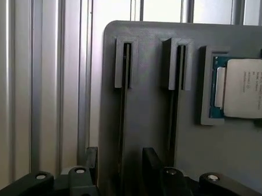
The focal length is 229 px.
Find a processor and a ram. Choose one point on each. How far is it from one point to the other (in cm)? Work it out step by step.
Processor: pixel (247, 88), depth ≈ 16.0 cm
Ram: pixel (121, 120), depth ≈ 17.5 cm
Offset across the image ≈ 9.1 cm
Depth offset = 17.5 - 16.0 = 1.5 cm
Straight-line distance = sqrt(offset across the image^2 + depth offset^2) = sqrt(9.1^2 + 1.5^2) = 9.2 cm
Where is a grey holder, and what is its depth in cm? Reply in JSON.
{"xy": [145, 115], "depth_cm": 17.6}
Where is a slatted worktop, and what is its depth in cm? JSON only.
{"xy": [5, 92], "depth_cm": 18.6}
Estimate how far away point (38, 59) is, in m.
0.185
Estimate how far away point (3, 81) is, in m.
0.186
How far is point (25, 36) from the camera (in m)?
0.184
